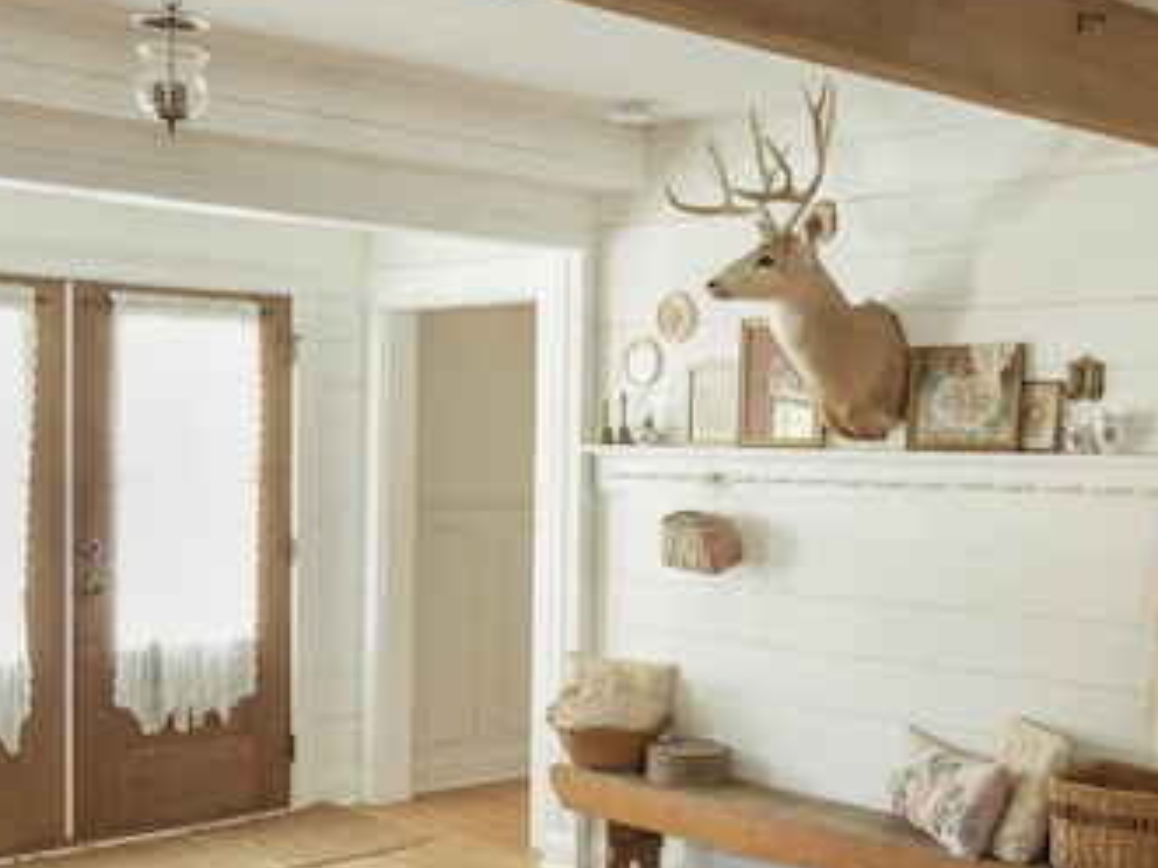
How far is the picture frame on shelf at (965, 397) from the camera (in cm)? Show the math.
Endpoints: (908, 397), (1023, 397)
Real size ≈ 31.4 cm
Size in the image = 1023 - 908 = 115 px
Focal length ≈ 1740 px
Depth = focal length × real size / size in the image = 1740 × 31.4 / 115 = 475.1 cm
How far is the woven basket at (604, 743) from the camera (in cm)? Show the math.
Endpoints: (554, 729), (668, 724)
Real size ≈ 35.3 cm
Size in the image = √((668 - 554)² + (729 - 724)²) = 114 px
Depth = focal length × real size / size in the image = 1740 × 35.3 / 114 = 538.8 cm
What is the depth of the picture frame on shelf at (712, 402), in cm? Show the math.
Endpoints: (712, 359), (712, 445)
Real size ≈ 27.0 cm
Size in the image = 445 - 359 = 86 px
Depth = focal length × real size / size in the image = 1740 × 27.0 / 86 = 546.3 cm
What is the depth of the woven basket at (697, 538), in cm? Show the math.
Endpoints: (660, 543), (744, 543)
Real size ≈ 25.6 cm
Size in the image = 744 - 660 = 84 px
Depth = focal length × real size / size in the image = 1740 × 25.6 / 84 = 530.3 cm
